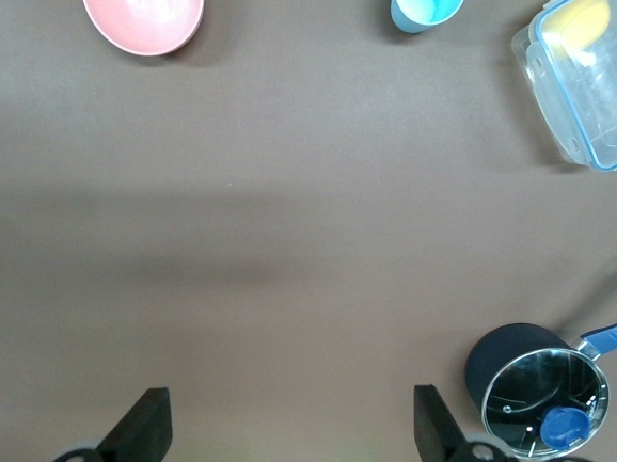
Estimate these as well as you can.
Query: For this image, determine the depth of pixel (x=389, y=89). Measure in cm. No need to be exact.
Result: 54
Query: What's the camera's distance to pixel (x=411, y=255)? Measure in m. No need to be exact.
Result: 0.59
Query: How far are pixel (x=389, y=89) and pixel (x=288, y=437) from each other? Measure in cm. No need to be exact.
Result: 56
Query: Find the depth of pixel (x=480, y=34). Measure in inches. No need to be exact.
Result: 21
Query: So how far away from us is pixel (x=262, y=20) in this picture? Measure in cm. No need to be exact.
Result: 53
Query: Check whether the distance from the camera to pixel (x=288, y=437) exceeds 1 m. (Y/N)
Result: N
